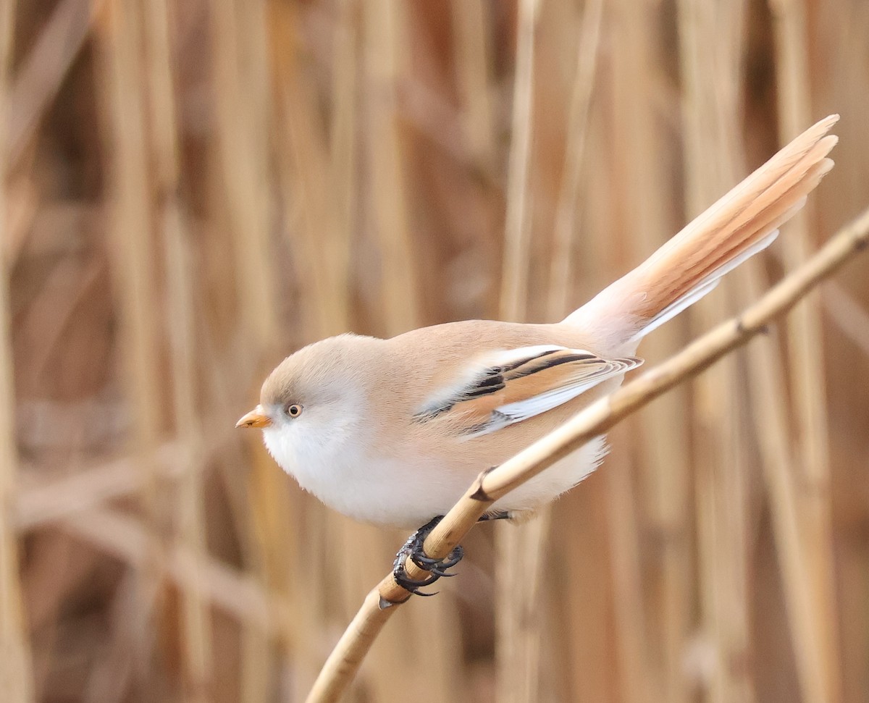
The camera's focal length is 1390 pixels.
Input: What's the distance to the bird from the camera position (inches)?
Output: Maybe 13.1 in.
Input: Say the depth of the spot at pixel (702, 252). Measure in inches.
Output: About 11.6 in.
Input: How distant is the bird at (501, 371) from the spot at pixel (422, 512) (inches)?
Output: Straight line: 1.6 in.
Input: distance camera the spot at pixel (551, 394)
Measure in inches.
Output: Roughly 12.7 in.
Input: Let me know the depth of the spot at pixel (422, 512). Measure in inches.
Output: Depth: 12.6 in.
